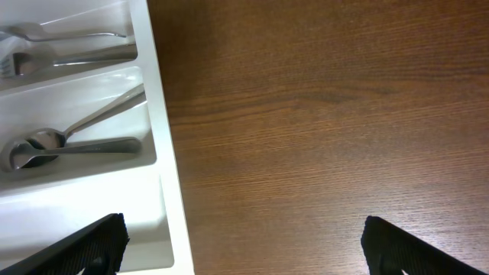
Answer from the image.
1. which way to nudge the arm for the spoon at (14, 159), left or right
Left
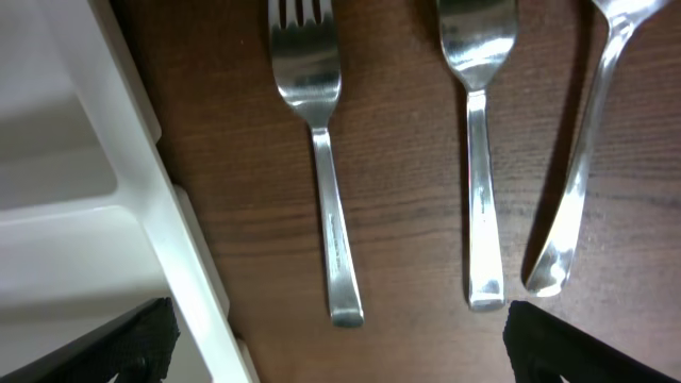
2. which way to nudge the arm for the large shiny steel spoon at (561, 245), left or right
Right
